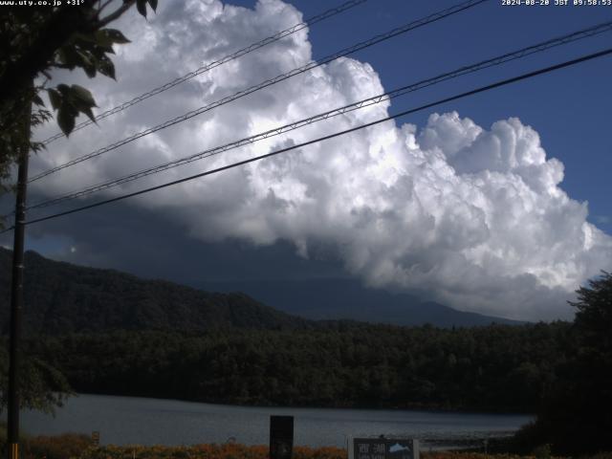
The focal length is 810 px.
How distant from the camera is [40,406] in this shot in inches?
827

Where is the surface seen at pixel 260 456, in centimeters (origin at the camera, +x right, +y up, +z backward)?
(-123, -615, -2186)

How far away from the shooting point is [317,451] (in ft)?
72.7

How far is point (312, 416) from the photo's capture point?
53312 millimetres

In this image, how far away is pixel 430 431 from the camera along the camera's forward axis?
43719 millimetres

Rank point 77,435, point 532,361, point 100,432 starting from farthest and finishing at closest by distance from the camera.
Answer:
point 532,361 → point 100,432 → point 77,435

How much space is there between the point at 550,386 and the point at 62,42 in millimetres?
38913

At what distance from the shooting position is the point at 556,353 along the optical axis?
6369 cm

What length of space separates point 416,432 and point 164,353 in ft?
137

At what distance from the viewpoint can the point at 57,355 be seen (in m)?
74.4

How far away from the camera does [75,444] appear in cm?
2566

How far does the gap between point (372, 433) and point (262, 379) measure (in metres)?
37.3

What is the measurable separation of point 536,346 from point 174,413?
32.4 meters

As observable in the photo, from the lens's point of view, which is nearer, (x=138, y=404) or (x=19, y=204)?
(x=19, y=204)

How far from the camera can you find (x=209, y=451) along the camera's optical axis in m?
22.2

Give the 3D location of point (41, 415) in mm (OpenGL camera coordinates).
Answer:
(-15387, -10824, -47000)

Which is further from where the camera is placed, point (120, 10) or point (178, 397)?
point (178, 397)

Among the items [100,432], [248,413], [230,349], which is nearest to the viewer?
[100,432]

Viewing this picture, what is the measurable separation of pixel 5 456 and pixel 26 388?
1.78m

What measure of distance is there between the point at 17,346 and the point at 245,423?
95.7 feet

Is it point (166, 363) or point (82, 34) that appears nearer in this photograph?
point (82, 34)

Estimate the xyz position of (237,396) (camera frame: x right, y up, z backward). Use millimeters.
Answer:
(-6228, -15199, -73562)

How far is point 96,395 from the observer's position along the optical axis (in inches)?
2982
